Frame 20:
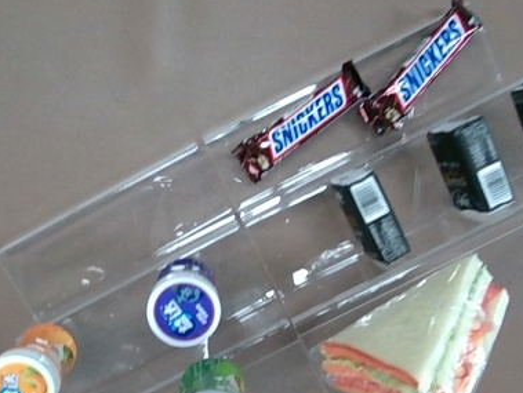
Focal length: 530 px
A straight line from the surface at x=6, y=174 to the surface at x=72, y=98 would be 4.1 in long.
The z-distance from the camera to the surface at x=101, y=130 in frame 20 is 21.2 in.
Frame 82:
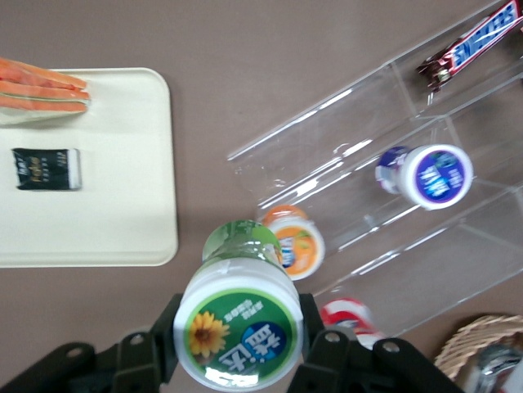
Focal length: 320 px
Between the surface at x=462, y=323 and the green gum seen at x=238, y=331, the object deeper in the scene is the surface at x=462, y=323.
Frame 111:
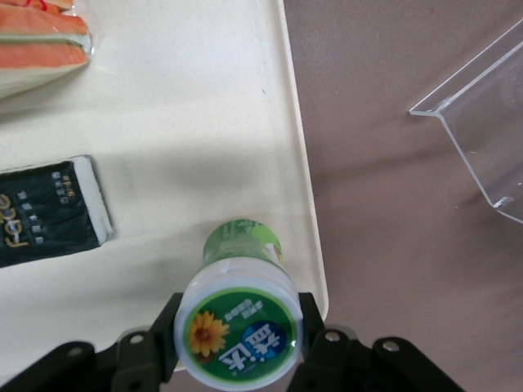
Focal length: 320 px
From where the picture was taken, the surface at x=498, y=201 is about 9.0 in away.
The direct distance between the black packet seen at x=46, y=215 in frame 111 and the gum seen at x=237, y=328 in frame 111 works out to 5.1 in.
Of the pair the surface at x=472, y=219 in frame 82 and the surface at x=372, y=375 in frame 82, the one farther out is the surface at x=472, y=219 in frame 82.
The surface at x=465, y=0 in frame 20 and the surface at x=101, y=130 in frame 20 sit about 15.3 in from each other.
